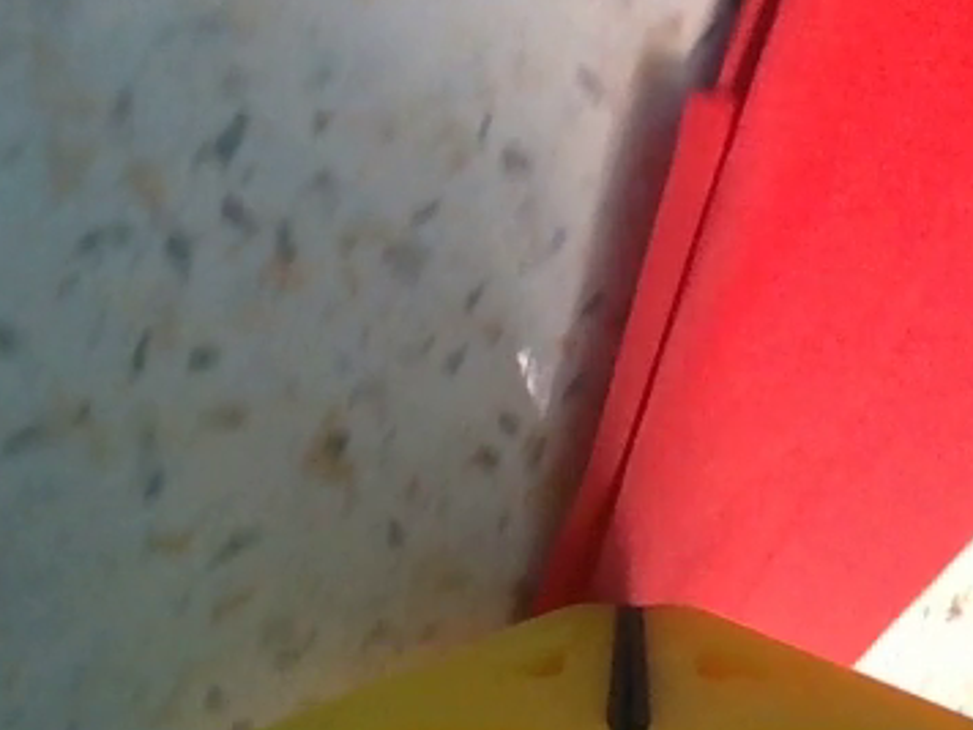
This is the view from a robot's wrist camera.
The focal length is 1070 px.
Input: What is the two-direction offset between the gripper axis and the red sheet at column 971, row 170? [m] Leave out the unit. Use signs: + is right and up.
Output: (0.032, 0.035)
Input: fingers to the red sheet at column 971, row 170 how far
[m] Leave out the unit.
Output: 0.055
